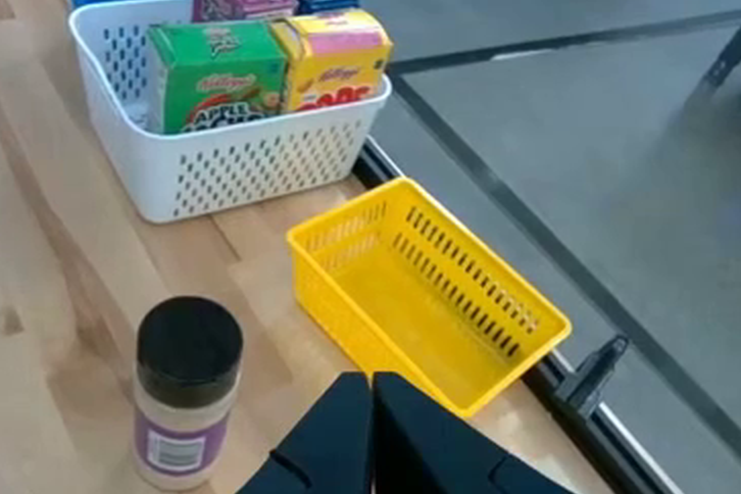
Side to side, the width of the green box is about 7.7 centimetres.
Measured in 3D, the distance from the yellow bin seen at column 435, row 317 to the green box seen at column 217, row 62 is 21.5 centimetres.
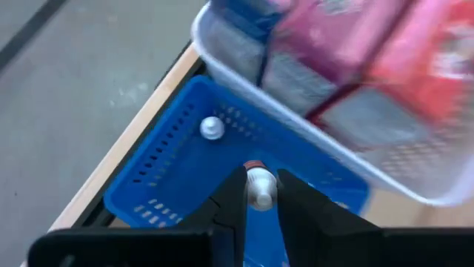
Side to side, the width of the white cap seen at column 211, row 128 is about 1.9 centimetres.
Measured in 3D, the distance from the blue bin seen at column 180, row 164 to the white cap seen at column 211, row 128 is 5.2 centimetres.
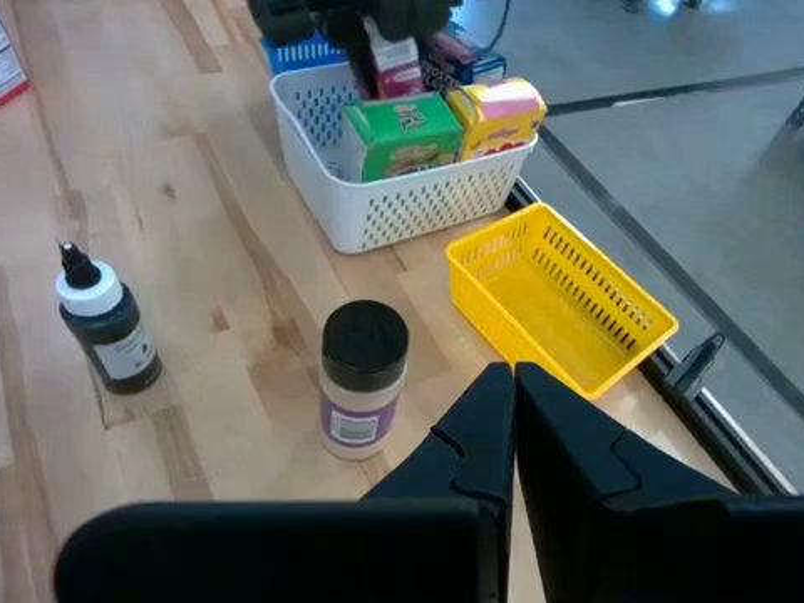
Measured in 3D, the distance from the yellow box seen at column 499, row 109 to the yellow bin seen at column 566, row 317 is 17.4 centimetres.
